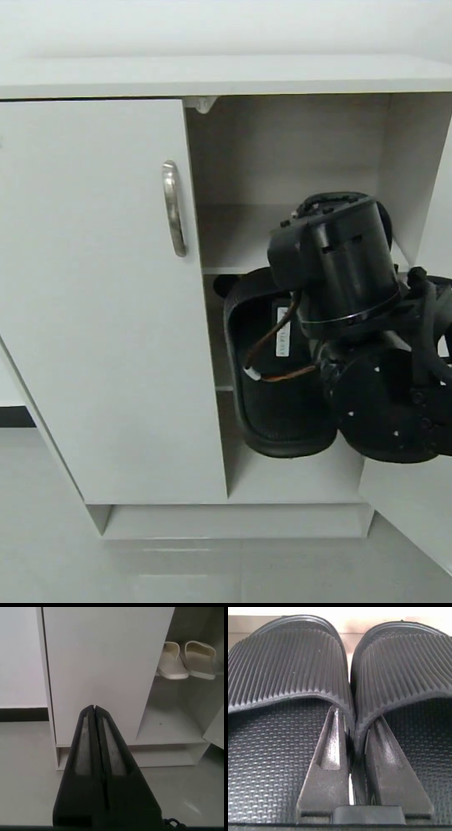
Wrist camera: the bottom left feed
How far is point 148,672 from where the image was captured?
55.5 cm

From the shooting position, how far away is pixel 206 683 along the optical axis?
81.0 cm

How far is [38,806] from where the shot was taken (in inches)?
27.12

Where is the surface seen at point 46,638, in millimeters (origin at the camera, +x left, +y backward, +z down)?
(143, -430, -177)

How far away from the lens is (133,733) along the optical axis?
0.71 metres

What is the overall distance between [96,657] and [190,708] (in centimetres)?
56.7

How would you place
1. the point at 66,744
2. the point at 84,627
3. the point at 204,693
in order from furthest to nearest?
1. the point at 204,693
2. the point at 66,744
3. the point at 84,627

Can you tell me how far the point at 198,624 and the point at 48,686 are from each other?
0.63 m

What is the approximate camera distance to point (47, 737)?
0.89m

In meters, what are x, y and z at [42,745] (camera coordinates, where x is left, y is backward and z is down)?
(0.313, -0.869, 0.119)

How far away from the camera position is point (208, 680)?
31.53 inches

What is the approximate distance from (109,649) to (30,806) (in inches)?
23.36

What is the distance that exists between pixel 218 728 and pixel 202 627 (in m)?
0.38

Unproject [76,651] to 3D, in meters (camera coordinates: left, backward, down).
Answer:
(0.083, -0.470, -0.158)

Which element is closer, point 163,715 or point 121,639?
point 121,639

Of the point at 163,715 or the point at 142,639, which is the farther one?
the point at 163,715

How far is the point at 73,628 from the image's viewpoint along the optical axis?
43.3 centimetres

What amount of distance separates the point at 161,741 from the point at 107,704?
0.962 feet

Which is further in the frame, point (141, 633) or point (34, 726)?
point (34, 726)

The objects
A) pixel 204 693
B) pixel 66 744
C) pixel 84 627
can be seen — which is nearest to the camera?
pixel 84 627

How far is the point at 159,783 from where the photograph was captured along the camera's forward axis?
2.758 ft

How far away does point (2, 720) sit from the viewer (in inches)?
36.12

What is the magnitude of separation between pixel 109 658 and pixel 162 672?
0.643 feet
